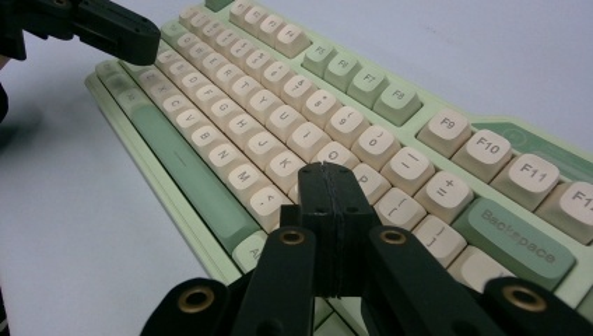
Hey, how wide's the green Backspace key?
0.018m
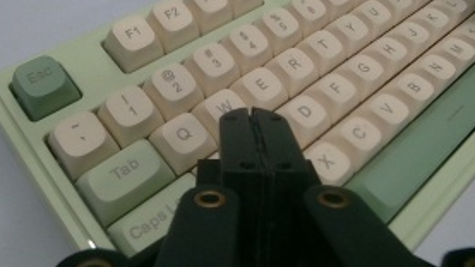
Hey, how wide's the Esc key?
0.019m
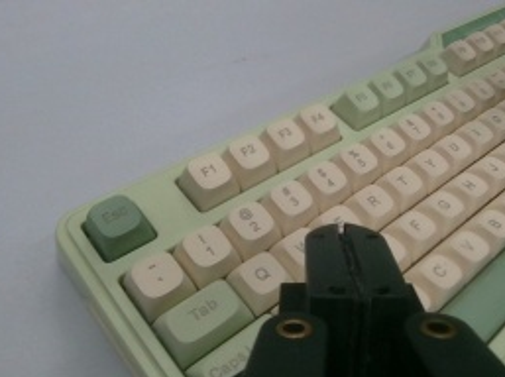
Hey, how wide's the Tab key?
0.017m
